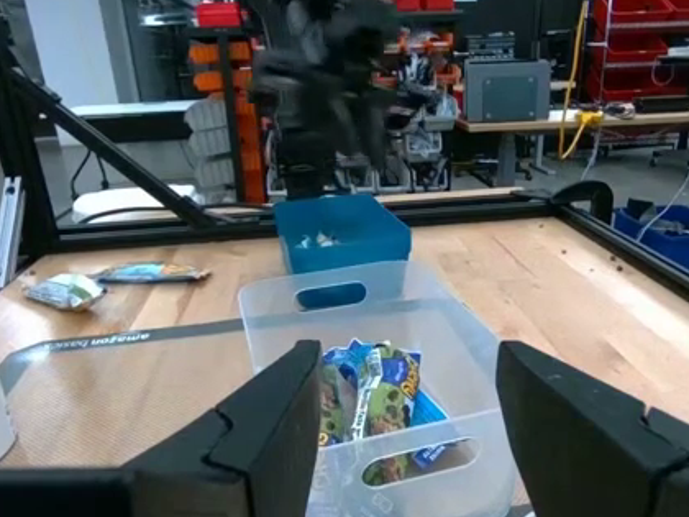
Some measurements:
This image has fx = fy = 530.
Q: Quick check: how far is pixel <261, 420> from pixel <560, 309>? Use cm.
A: The distance separating pixel <261, 420> and pixel <560, 309> is roughly 48.0 cm.
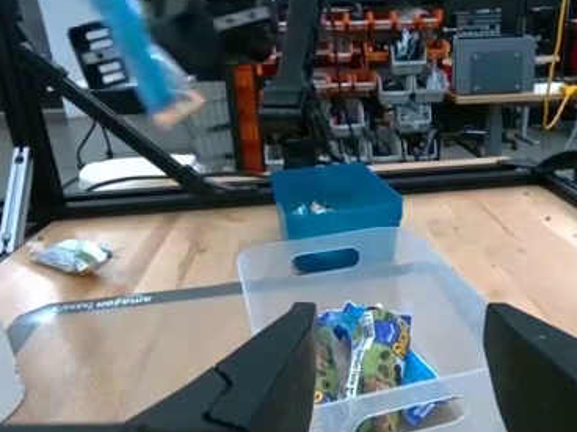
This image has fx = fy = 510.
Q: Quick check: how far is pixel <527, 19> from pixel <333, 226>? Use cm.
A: The distance separating pixel <527, 19> and pixel <333, 226> is roughly 349.7 cm.
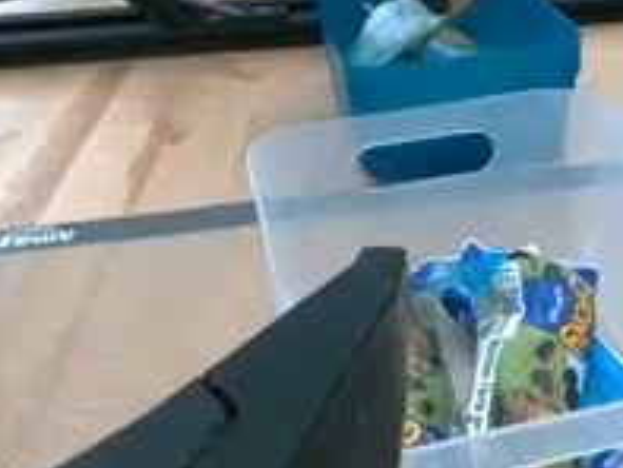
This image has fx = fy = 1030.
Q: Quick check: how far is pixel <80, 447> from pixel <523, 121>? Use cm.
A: The distance separating pixel <80, 447> and pixel <523, 121> is roughly 23.6 cm.
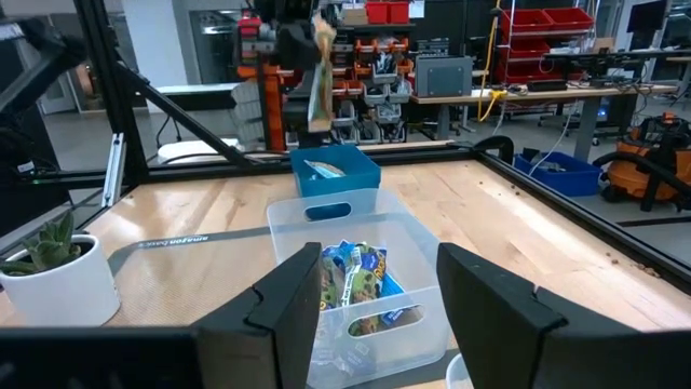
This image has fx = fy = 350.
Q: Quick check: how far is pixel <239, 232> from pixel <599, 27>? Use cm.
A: The distance separating pixel <239, 232> and pixel <599, 27> is roughly 482.4 cm.
